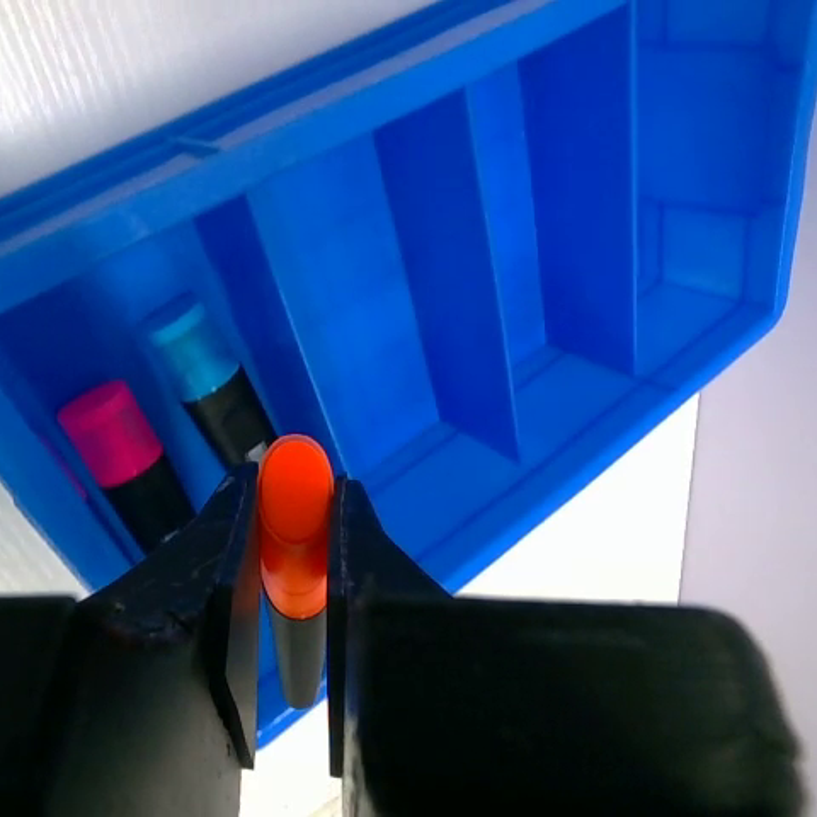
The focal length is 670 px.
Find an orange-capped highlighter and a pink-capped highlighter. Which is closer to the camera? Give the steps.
Orange-capped highlighter: at (293, 528), depth ≈ 12.8 cm
Pink-capped highlighter: at (116, 446), depth ≈ 23.5 cm
Comparison: 12.8 < 23.5
Answer: orange-capped highlighter
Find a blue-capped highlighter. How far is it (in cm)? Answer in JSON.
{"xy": [201, 368], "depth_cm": 24.6}
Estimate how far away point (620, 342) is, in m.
0.33
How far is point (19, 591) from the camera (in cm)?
26.3
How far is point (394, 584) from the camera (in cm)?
8.4
